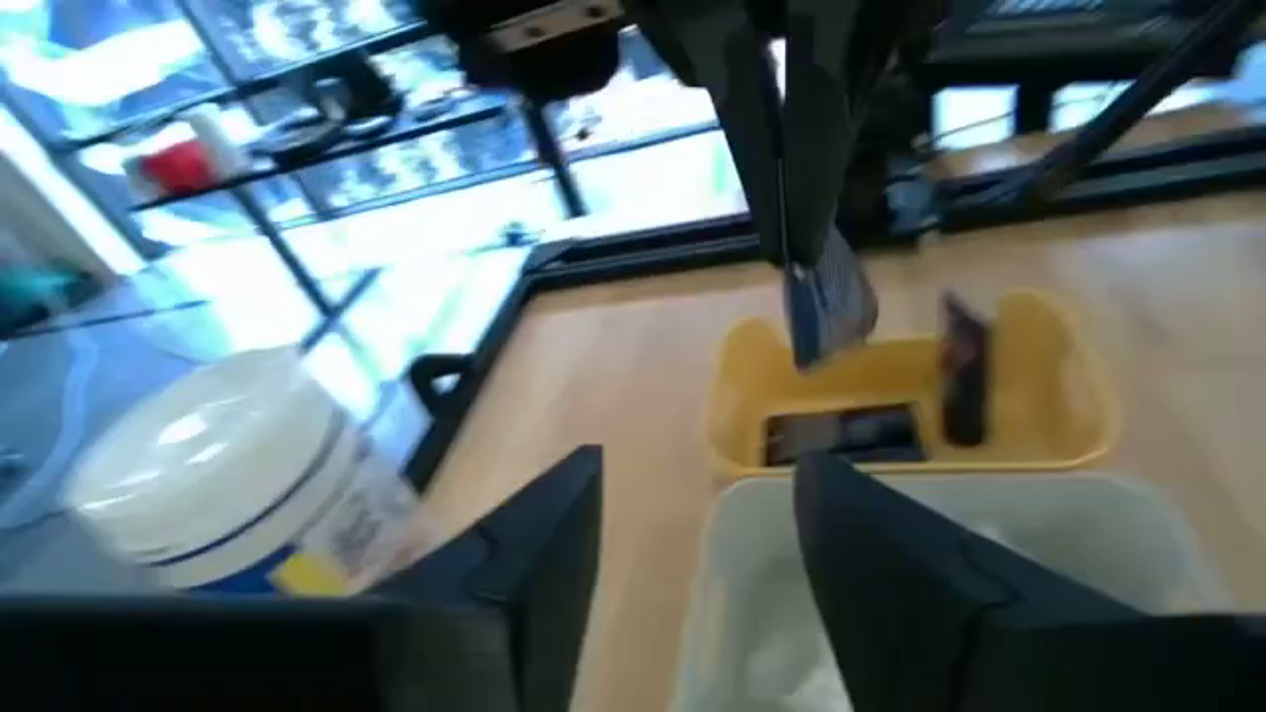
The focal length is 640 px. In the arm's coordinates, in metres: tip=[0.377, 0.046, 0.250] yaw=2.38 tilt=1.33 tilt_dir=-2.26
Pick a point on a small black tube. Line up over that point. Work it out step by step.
Small black tube: at (827, 313)
Where the gripper would land: below the image
Offset right in the image ≈ 0.034 m
Offset up in the image ≈ 0.052 m
Image right, in the arm's axes = (cos(yaw), sin(yaw)) = (cos(2.38), sin(2.38)) = (-0.724, 0.690)
Image up, in the arm's axes = (-sin(yaw), cos(yaw)) = (-0.690, -0.724)
Move = offset right × image right + offset up × image up = 0.034 × (-0.724, 0.690) + 0.052 × (-0.690, -0.724) = (-0.060, -0.014) m
Goal = tip + move = (0.377, 0.046) + (-0.060, -0.014) = (0.317, 0.032) m
Length of the move = √((-0.060)² + (-0.014)²) = 0.062 m
Lined up before the move (within 0.02 m)? 0.062 ≥ 0.02, so no
